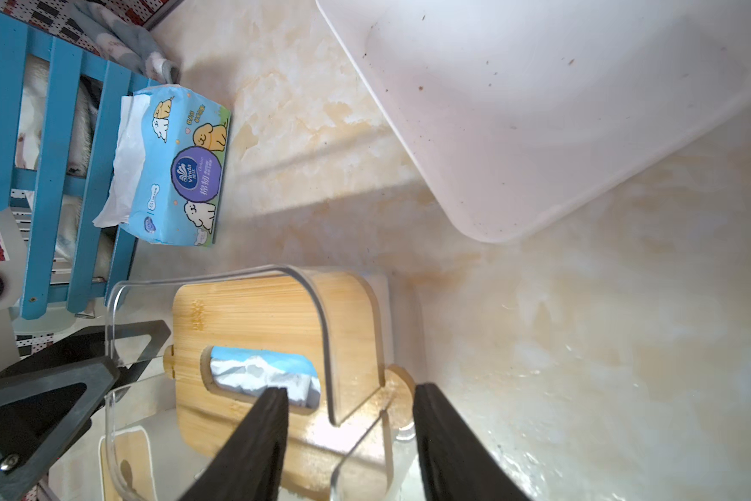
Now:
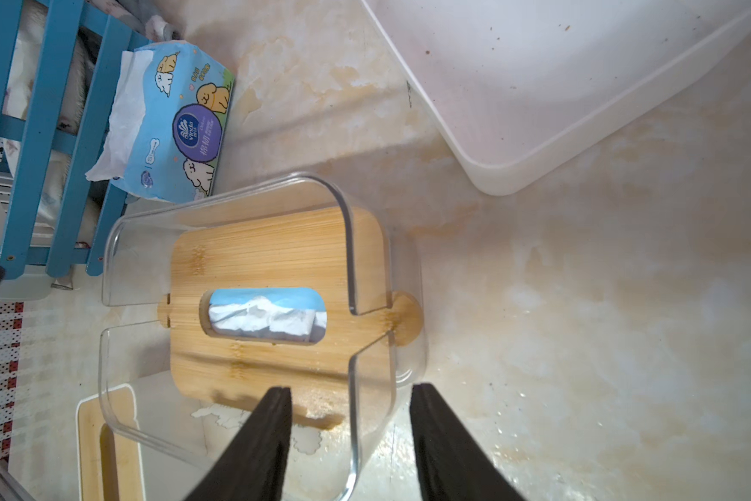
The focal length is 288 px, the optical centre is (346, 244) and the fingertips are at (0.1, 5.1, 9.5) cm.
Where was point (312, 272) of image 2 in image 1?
[304, 340]
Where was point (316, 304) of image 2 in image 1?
[310, 370]
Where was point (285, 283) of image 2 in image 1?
[279, 348]
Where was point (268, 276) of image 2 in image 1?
[262, 339]
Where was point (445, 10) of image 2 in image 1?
[437, 42]
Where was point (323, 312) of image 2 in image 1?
[317, 380]
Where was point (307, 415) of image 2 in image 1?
[305, 486]
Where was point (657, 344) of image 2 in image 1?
[684, 419]
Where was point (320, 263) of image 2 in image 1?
[310, 330]
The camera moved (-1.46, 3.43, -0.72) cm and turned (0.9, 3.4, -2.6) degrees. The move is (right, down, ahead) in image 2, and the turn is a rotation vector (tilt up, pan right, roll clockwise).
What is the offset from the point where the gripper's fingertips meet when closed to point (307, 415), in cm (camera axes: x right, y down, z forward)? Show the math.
Same point in image 1: (305, 486)
Lens distortion: small
Corrected for the turn = (305, 486) rotated by (-0.9, -3.4, 2.6) degrees = (275, 494)
Shift in y = 494 - 415 = 79 px
Pixels from centre = 494 - 244 = 250 px
Depth = (focal length · move down - pixels from centre · move ahead) / shift = (288 · 3.43 - 250 · (-0.72)) / 79 = (987.84 - (-180)) / 79 = 1167.84 / 79 = 14.8 cm
Right of the camera ≈ -2.1 cm
Down from the camera ≈ 8.2 cm
From the fingertips = (right, down, depth) - fingertips = (-2.1, 8.2, 14.8) - (0.1, 5.1, 9.5) = (-2.2, 3.1, 5.3) cm
Between the fingers? no
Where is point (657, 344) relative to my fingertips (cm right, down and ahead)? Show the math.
Same point in image 1: (684, 419)
Lens distortion: small
Corrected for the turn = (684, 419) rotated by (-0.9, -3.4, 2.6) degrees = (641, 428)
Shift in y = 428 - 344 = 84 px
Pixels from centre = 428 - 244 = 184 px
Depth = (focal length · move down - pixels from centre · move ahead) / shift = (288 · 3.43 - 184 · (-0.72)) / 84 = (987.84 - (-132.48)) / 84 = 1120.32 / 84 = 13.3 cm
Right of the camera ≈ 14.4 cm
Down from the camera ≈ 4.4 cm
From the fingertips = (right, down, depth) - fingertips = (14.4, 4.4, 13.3) - (0.1, 5.1, 9.5) = (14.3, -0.7, 3.8) cm
Between the fingers? no
